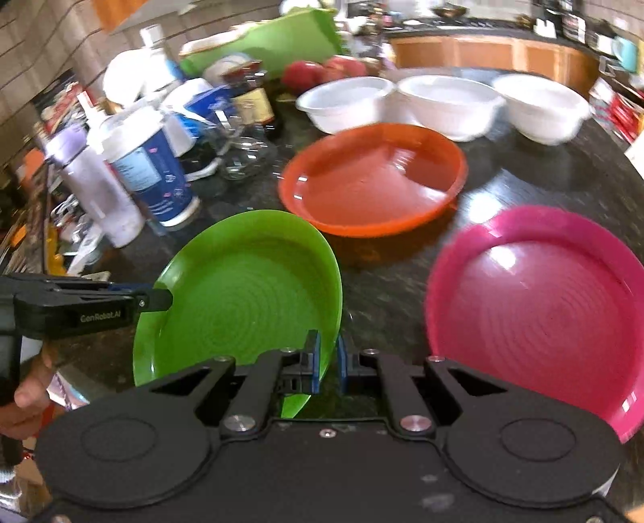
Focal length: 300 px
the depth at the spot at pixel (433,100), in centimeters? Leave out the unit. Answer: 27
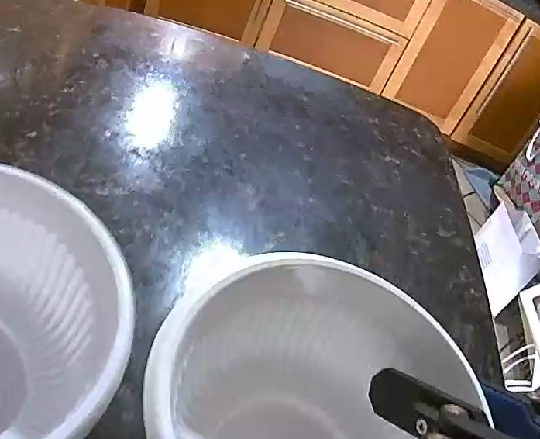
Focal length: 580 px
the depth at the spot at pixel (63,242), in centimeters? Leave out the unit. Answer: 21
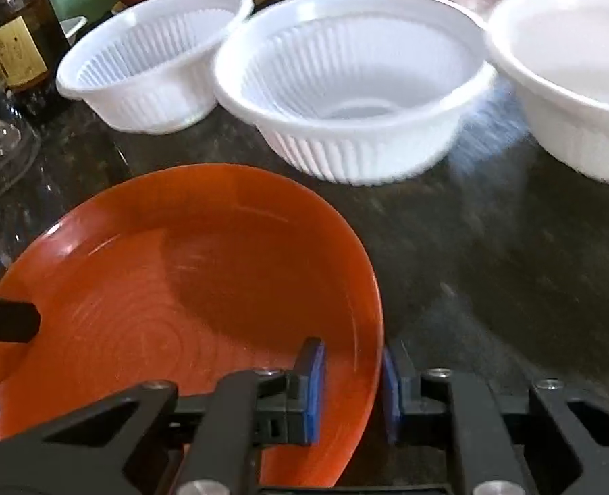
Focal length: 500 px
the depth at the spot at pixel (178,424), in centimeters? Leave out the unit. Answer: 9
